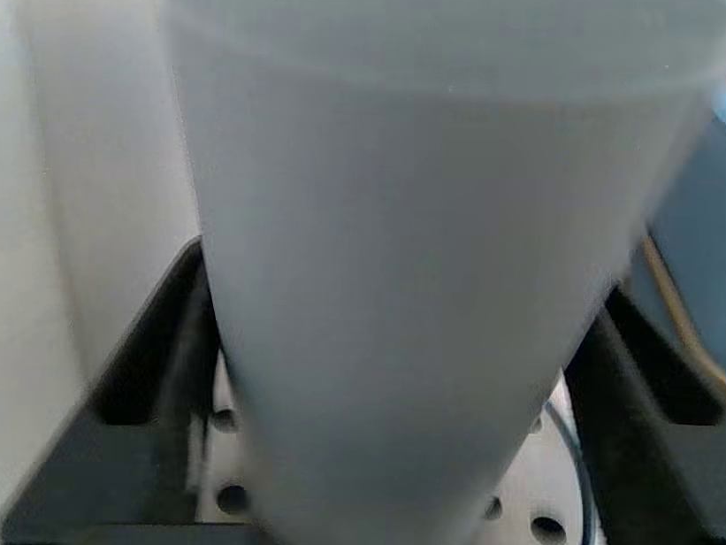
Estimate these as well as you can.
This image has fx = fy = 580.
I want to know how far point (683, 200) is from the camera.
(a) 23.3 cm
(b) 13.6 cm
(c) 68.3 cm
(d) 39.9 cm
(c) 68.3 cm
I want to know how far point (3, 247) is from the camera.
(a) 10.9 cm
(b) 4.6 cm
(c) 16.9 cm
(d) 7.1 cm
(a) 10.9 cm
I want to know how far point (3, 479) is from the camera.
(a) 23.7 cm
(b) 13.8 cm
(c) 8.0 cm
(b) 13.8 cm
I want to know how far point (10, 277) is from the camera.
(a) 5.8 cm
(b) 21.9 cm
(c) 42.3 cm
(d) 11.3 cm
(d) 11.3 cm
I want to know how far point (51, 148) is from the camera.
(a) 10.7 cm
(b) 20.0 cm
(a) 10.7 cm
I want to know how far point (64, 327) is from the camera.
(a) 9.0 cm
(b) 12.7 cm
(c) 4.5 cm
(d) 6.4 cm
(b) 12.7 cm
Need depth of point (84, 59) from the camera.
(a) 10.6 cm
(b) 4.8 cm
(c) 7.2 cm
(a) 10.6 cm
